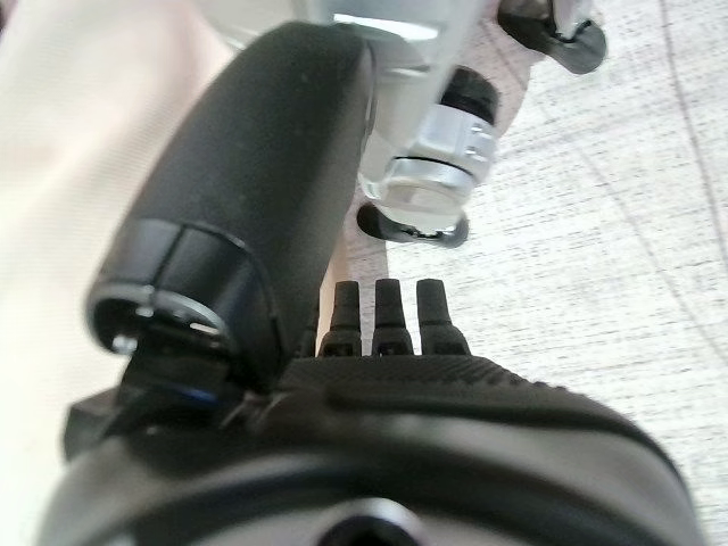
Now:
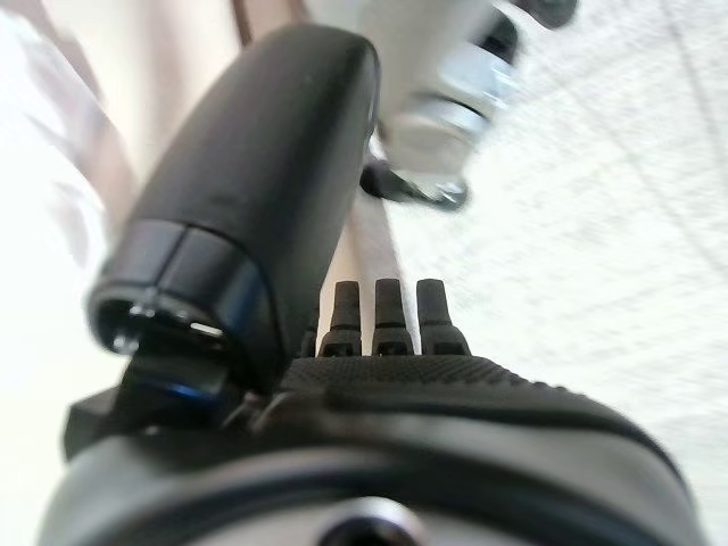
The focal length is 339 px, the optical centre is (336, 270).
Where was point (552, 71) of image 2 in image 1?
[561, 122]
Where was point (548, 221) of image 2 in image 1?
[541, 269]
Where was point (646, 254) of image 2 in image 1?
[637, 317]
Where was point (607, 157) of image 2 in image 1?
[609, 214]
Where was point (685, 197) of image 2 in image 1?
[685, 265]
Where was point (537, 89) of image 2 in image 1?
[547, 138]
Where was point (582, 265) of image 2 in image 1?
[570, 319]
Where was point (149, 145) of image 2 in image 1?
[150, 140]
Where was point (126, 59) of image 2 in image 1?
[144, 59]
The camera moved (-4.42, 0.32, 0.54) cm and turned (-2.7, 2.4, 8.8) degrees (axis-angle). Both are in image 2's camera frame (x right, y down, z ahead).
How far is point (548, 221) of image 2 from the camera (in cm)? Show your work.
Match in image 1: (541, 269)
Lens distortion: small
Corrected for the turn = (541, 269) rotated by (2.7, -2.4, -8.8) degrees = (519, 224)
Parallax in x = 519 - 548 = -29 px
Pixels from centre = 519 - 336 = 183 px
Depth = (focal length * move right - pixels from centre * move ahead) / parallax = (339 * (-4.42) - 183 * 0.54) / (-29) = (-1498.38 - 98.82) / (-29) = -1597.2 / (-29) = 55.1 cm
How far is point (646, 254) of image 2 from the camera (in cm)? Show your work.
Match in image 1: (637, 317)
Lens distortion: small
Corrected for the turn = (637, 317) rotated by (2.7, -2.4, -8.8) degrees = (614, 256)
Parallax in x = 614 - 646 = -32 px
Pixels from centre = 614 - 336 = 278 px
Depth = (focal length * move right - pixels from centre * move ahead) / parallax = (339 * (-4.42) - 278 * 0.54) / (-32) = (-1498.38 - 150.12) / (-32) = -1648.5 / (-32) = 51.5 cm
